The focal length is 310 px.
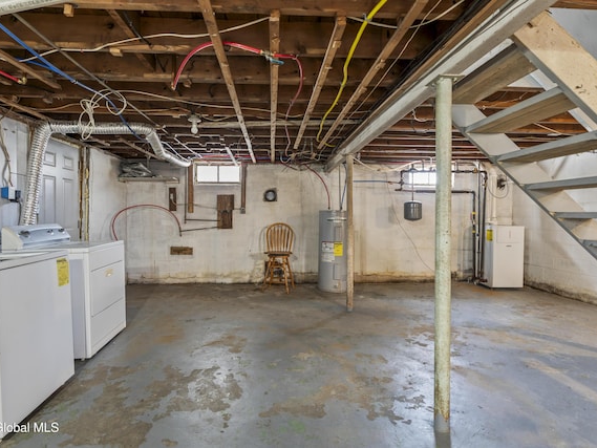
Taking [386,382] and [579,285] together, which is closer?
[386,382]

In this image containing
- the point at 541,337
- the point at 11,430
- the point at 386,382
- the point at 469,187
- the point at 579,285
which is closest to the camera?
the point at 11,430

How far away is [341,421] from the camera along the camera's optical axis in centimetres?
183

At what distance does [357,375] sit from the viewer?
2354 millimetres

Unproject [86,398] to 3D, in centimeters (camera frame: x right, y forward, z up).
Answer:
(-142, 200, -116)

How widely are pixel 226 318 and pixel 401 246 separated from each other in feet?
11.2

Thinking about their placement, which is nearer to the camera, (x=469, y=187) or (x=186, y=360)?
(x=186, y=360)

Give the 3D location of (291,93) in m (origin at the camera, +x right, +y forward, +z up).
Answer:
(-0.07, 2.62, 1.11)

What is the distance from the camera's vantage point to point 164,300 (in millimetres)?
4244

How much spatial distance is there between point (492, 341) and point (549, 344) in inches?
19.1

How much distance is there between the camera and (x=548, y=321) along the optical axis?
358 centimetres

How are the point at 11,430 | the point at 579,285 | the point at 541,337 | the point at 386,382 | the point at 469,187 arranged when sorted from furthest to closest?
the point at 469,187
the point at 579,285
the point at 541,337
the point at 386,382
the point at 11,430

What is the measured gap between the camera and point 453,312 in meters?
3.86

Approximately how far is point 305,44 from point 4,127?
9.38ft

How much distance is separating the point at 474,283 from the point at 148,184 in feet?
19.3

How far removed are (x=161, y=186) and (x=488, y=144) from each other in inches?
188

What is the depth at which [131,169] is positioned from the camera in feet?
16.3

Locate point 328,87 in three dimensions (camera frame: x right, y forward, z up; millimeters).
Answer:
(251, 2587, 1146)

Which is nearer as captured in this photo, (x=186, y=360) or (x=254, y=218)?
(x=186, y=360)

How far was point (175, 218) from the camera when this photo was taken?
5.25m

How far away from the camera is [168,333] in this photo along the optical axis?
3.10 m

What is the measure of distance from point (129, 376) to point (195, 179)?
142 inches

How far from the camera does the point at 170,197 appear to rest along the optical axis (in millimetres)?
5194
